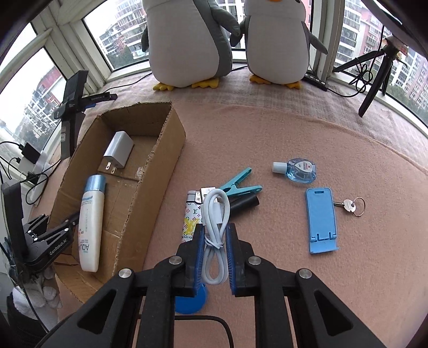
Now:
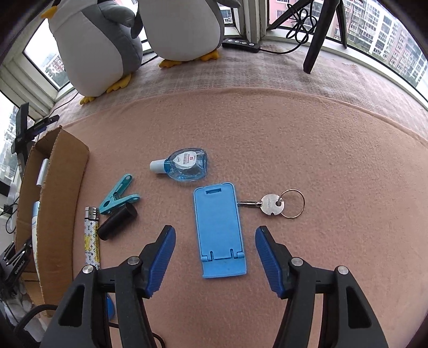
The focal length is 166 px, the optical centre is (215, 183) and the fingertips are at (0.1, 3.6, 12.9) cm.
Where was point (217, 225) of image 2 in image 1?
[322, 215]
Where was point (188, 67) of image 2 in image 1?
[277, 90]
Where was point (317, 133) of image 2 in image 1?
[369, 164]
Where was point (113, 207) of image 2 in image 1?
[233, 195]
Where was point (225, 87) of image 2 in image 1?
[312, 117]
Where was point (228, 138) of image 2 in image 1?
[322, 158]
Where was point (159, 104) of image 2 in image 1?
[263, 115]
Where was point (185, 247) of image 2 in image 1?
[298, 231]
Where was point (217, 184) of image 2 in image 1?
[320, 188]
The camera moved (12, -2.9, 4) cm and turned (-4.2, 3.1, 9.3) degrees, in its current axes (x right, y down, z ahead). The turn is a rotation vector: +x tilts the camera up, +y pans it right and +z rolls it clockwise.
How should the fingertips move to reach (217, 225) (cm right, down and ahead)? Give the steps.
Match in image 1: (322, 215)
Lens distortion: too large to triangulate
Depth by eye: about 13.3 cm
Right of the camera = (x - centre x) * depth / focal length = (217 - 215) * 13.3 / 166 = 0.2 cm
Down from the camera = (y - centre y) * depth / focal length = (225 - 183) * 13.3 / 166 = 3.4 cm
From the fingertips = (right, down, depth) - fingertips = (0.2, 3.4, 13.3) - (0.1, 3.6, 12.9) = (0.1, -0.2, 0.4) cm
Between the fingers? yes
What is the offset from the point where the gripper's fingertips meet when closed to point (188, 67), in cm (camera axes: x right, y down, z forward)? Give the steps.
Match in image 1: (277, 90)
Lens distortion: too large to triangulate
Depth by eye: about 22.3 cm
Right of the camera: about -4.6 cm
Down from the camera: about -19.2 cm
From the fingertips = (right, down, depth) - fingertips = (-4.6, -19.2, 22.3) - (0.1, 3.6, 12.9) = (-4.7, -22.8, 9.4) cm
Between the fingers? no
